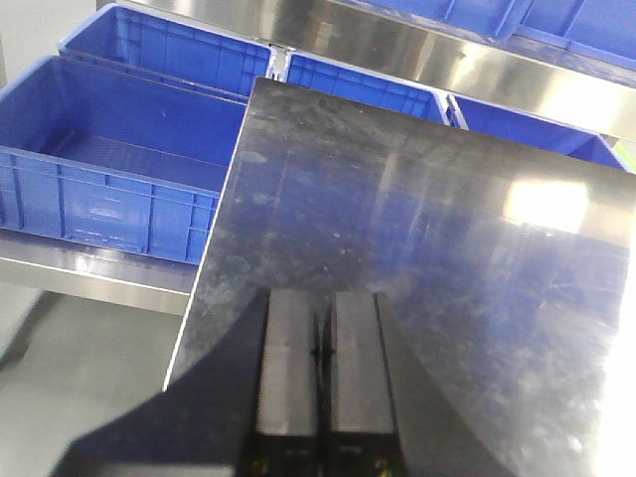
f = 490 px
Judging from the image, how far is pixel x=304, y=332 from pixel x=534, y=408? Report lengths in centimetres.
Roughly 27 cm.

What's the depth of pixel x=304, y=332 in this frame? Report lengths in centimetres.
It's roughly 10 cm from the lens.

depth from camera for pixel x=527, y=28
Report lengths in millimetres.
Maybe 662 mm.

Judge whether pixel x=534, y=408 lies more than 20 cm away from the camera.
Yes

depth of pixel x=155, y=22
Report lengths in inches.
Maybe 47 in.

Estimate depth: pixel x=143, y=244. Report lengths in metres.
Somewhere near 0.83 m.

